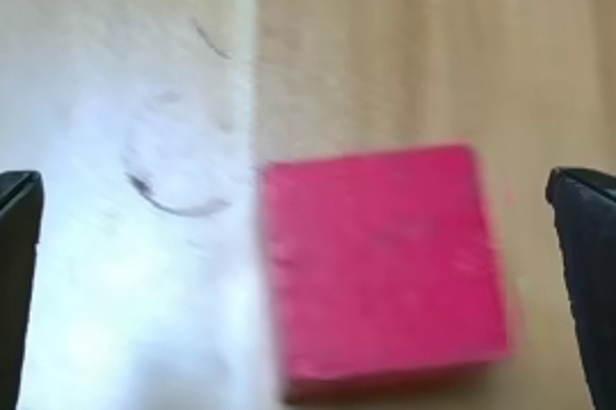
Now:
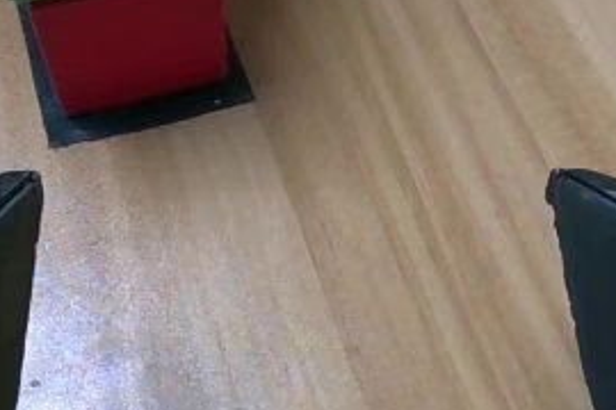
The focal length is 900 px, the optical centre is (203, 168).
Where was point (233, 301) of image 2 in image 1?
[528, 165]
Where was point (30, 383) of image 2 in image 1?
hidden
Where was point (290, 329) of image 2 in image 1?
hidden
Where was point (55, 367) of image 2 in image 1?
hidden
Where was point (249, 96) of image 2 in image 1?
out of view
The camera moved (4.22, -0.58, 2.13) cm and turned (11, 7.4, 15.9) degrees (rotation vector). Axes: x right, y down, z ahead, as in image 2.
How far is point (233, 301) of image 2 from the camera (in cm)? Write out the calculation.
Same point in image 1: (528, 165)
Lens distortion: small
Corrected for the turn = (528, 165) rotated by (-11, -7.4, -15.9) degrees = (416, 263)
Disparity in x = 416 - 233 = 183 px
Pixels from centre = 416 - 203 = 213 px
Depth = (focal length * move right - pixels from centre * move ahead) / disparity = (900 * 4.22 - 213 * 2.13) / 183 = (3798 - 453.69) / 183 = 3344.31 / 183 = 18.3 cm
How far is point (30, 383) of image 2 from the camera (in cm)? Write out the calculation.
Same point in image 1: hidden, so can't triangulate
Depth by eye ~ 17.5 cm
